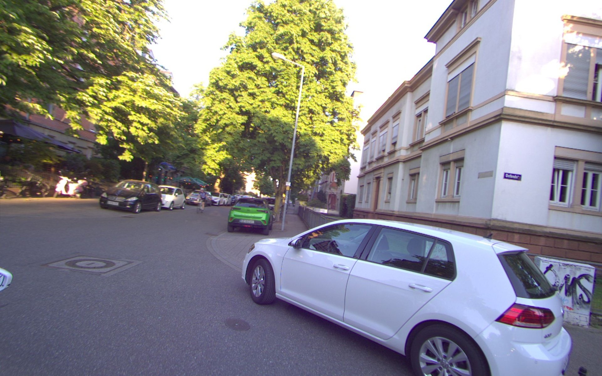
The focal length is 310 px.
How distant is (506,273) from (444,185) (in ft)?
40.4

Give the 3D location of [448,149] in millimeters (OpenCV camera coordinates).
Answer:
(6362, -1969, 13499)

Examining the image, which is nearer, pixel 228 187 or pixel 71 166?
pixel 71 166

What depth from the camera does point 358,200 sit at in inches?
1298

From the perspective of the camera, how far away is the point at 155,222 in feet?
43.3

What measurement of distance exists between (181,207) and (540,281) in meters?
21.9

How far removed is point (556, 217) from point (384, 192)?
1316 cm

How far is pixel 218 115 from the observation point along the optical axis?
686 inches

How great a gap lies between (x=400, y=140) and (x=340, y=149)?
563cm

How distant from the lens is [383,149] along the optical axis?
80.6ft

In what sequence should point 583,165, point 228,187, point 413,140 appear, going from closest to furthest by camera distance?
point 583,165
point 413,140
point 228,187

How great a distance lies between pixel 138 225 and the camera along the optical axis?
459 inches

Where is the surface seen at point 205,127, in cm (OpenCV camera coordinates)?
(-590, -404, 1879)

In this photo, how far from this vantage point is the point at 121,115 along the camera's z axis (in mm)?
15058

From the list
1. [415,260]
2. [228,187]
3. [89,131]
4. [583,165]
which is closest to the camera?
[415,260]

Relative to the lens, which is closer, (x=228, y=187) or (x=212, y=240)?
(x=212, y=240)

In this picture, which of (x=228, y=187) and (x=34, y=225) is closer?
(x=34, y=225)

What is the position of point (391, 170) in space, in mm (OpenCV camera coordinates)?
(6334, -1799, 22059)

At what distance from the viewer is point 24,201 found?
44.7 feet

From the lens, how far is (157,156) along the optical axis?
22545 mm

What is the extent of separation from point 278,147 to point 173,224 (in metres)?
7.25

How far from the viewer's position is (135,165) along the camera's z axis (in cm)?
2594

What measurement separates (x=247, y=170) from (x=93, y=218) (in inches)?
1022
